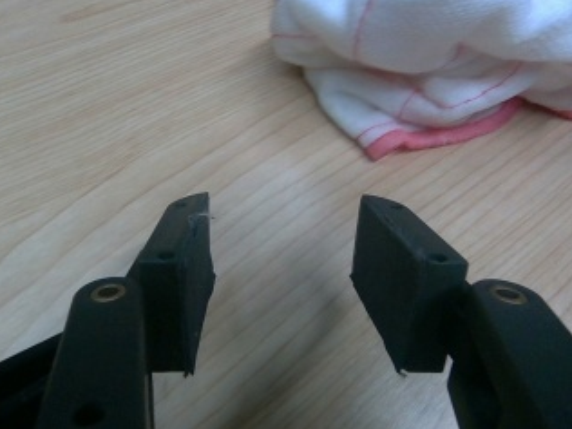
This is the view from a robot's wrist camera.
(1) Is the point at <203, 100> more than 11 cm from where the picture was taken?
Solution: Yes.
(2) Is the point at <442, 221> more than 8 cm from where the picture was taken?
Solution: Yes.
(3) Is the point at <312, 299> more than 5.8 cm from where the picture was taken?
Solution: Yes.
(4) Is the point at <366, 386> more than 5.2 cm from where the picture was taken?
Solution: Yes.
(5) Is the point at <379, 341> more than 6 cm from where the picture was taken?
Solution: Yes.
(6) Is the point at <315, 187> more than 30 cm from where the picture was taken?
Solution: No.
